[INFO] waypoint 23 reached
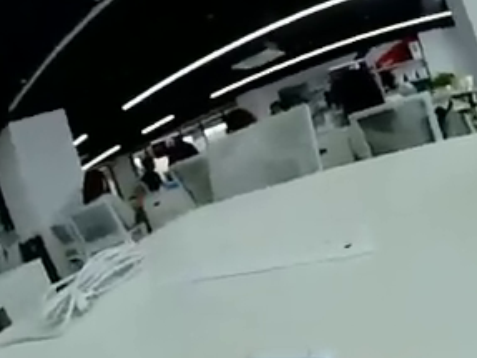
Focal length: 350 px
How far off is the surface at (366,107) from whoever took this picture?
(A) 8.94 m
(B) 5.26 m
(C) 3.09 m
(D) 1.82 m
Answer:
(D) 1.82 m
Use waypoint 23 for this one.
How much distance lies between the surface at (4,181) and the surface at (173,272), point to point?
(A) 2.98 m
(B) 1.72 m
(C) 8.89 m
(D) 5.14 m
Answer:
(D) 5.14 m
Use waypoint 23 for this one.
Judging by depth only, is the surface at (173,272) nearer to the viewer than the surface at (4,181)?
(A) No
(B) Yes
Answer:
(B) Yes
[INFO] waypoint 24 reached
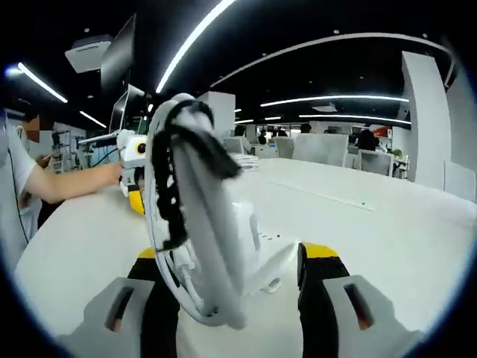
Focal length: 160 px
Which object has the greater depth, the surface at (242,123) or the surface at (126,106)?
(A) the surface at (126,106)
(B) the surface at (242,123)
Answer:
(B) the surface at (242,123)
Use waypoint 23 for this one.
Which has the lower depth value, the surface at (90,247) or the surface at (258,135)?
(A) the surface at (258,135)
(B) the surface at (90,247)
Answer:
(A) the surface at (258,135)
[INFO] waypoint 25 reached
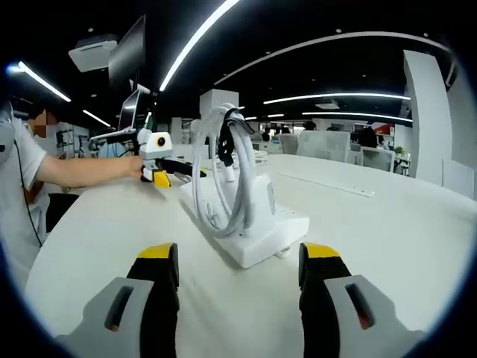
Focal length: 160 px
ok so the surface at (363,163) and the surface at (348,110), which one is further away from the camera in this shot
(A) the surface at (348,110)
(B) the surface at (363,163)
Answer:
(A) the surface at (348,110)
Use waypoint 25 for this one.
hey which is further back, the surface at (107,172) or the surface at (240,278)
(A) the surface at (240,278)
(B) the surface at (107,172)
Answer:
(B) the surface at (107,172)
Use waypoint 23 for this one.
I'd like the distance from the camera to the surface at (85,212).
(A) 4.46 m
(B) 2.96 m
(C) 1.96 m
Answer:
(B) 2.96 m
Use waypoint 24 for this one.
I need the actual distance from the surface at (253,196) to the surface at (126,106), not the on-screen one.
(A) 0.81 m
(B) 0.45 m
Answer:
(A) 0.81 m
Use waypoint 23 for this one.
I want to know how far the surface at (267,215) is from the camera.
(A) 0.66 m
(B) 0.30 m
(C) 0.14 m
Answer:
(A) 0.66 m
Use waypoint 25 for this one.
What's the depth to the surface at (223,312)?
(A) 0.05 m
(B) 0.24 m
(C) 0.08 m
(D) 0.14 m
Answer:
(C) 0.08 m
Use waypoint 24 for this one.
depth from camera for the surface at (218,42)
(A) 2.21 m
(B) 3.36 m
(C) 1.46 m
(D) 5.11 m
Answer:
(A) 2.21 m
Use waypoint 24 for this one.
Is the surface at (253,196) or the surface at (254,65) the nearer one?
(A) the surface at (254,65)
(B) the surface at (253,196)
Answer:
(B) the surface at (253,196)
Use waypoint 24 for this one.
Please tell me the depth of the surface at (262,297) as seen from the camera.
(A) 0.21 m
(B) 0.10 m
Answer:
(B) 0.10 m
